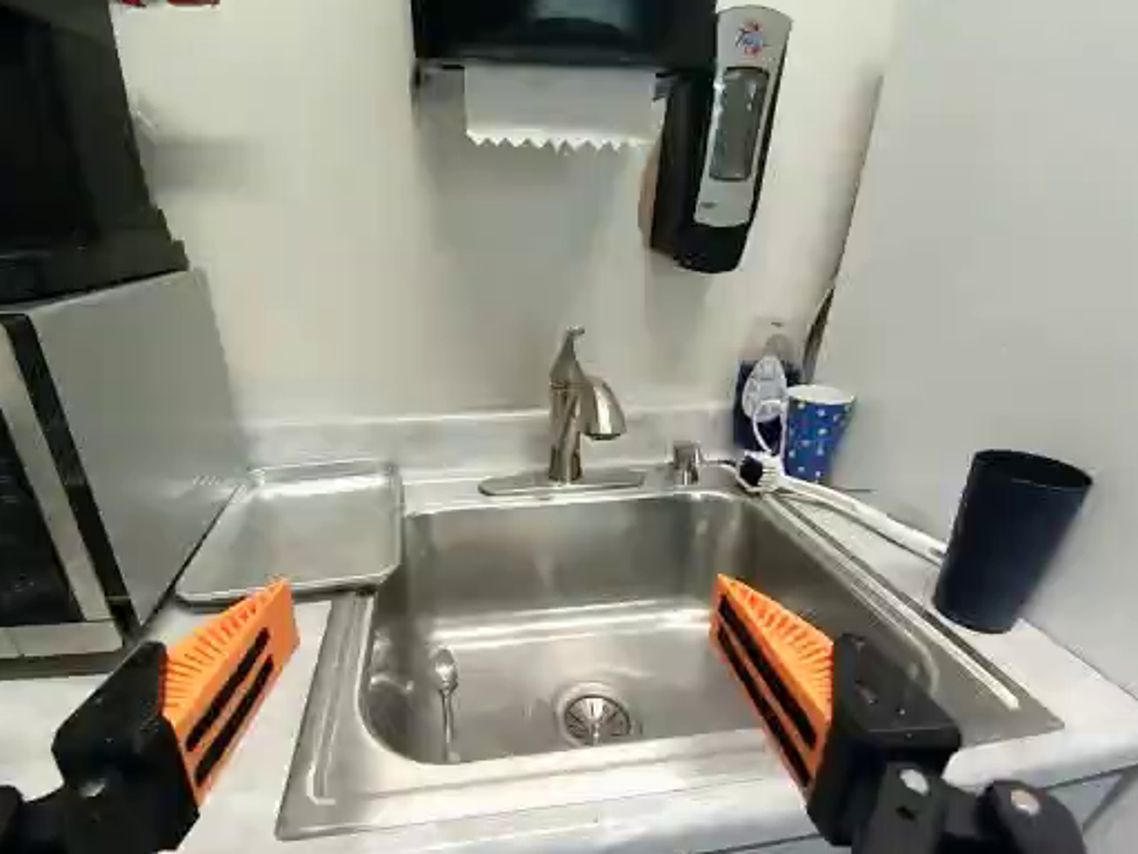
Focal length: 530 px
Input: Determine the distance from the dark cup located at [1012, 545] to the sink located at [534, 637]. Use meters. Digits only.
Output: 0.562
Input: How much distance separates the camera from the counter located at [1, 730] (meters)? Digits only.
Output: 0.430
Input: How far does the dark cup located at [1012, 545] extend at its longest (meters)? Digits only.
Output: 0.180
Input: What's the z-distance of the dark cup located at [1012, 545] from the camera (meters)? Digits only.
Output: 0.482
